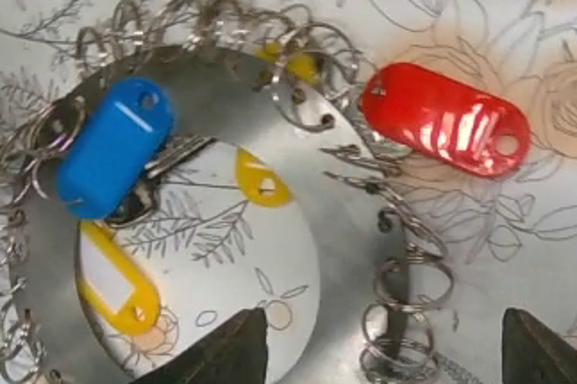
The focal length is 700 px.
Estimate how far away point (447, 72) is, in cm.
19.7
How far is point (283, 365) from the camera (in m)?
0.219
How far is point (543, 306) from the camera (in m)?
0.194
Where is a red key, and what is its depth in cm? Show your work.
Pixel: (433, 113)
Edges: (367, 88), (526, 152)
Span in pixels = √((526 − 367)² + (152 − 88)²) = 171 px
Physical span ≈ 4.8 cm
Depth = focal length × physical span / span in pixels = 700 × 4.8 / 171 = 19.6 cm
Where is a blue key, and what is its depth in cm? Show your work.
Pixel: (127, 129)
Edges: (71, 209), (157, 86)
Span in pixels = √((157 − 71)² + (209 − 86)²) = 150 px
Physical span ≈ 4.7 cm
Depth = focal length × physical span / span in pixels = 700 × 4.7 / 150 = 21.9 cm
